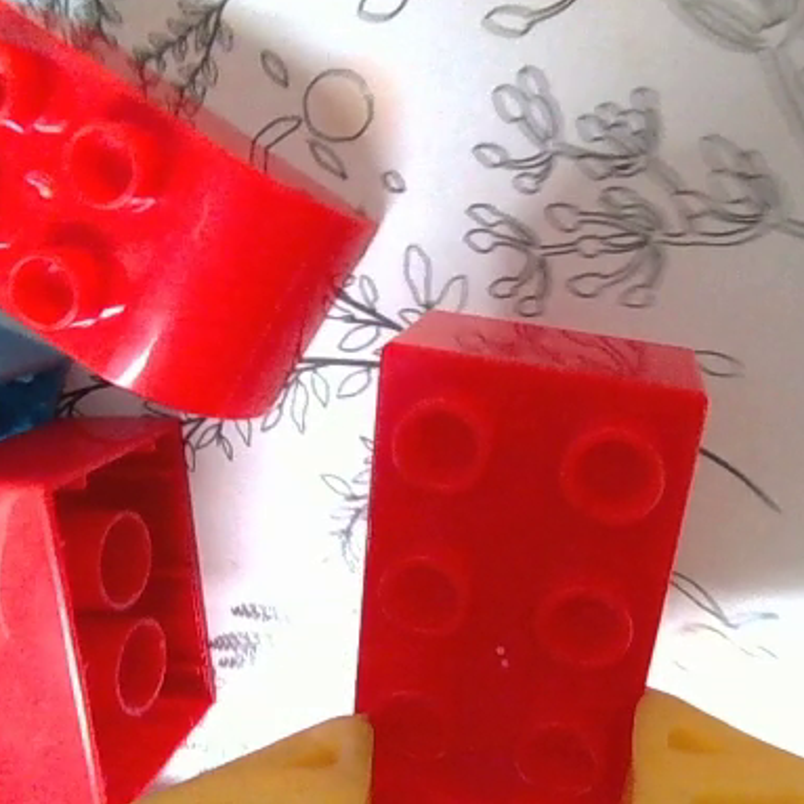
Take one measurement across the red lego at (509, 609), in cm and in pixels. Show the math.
True size ≈ 3.1 cm
Opposite edges: (363, 585), (655, 633)
Size in pixels = √((655 - 363)² + (633 - 585)²) = 296 px
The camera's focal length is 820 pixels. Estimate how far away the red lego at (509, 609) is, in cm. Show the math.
Depth = focal length × true size / size in pixels = 820 × 3.1 / 296 = 8.6 cm
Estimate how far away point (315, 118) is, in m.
0.106
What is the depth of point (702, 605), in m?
0.116
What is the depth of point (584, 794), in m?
0.088
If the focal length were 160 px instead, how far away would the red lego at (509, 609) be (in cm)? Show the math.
Depth = focal length × true size / size in pixels = 160 × 3.1 / 296 = 1.7 cm
